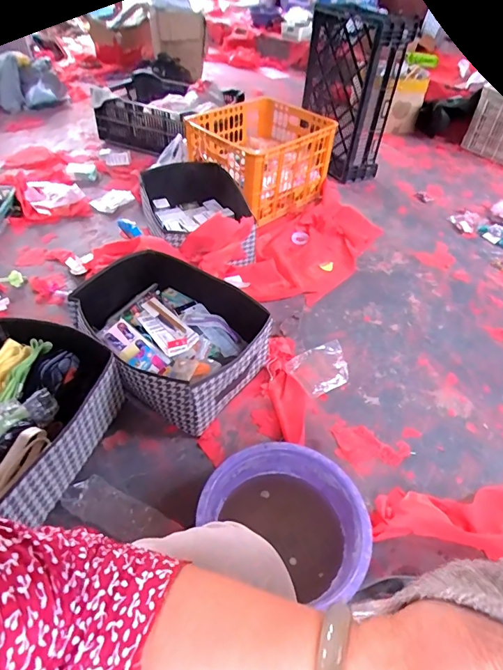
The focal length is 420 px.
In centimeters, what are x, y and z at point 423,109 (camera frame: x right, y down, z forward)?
(101.3, -132.4, 244.4)

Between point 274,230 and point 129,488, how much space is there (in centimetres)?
101.9

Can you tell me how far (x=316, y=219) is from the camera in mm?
1557

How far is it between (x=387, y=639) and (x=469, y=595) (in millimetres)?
46

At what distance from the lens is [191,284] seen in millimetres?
1101

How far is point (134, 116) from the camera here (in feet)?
6.202

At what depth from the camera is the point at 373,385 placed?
108.5 centimetres

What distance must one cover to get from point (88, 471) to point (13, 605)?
0.711 meters

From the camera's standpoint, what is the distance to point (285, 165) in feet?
4.994

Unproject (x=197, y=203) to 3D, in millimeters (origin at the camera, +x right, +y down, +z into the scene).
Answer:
(-203, -493, 1563)

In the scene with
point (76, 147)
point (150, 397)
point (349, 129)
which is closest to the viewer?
point (150, 397)

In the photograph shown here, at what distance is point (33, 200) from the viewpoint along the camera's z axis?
5.150ft

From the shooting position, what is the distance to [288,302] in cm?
129.2

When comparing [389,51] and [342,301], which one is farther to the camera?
[389,51]

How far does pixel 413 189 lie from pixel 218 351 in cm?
141.2

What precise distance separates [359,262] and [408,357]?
42.4 centimetres

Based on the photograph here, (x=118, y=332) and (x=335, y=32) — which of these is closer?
(x=118, y=332)

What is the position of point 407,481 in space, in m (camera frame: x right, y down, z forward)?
(0.339, 0.318, 0.903)

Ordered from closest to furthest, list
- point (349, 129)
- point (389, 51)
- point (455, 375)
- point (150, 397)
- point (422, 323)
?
point (150, 397)
point (455, 375)
point (422, 323)
point (389, 51)
point (349, 129)

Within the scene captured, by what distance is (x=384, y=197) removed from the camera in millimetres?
1833

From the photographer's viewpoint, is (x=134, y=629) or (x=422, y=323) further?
(x=422, y=323)

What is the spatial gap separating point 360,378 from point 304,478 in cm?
36.9

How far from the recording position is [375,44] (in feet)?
5.032
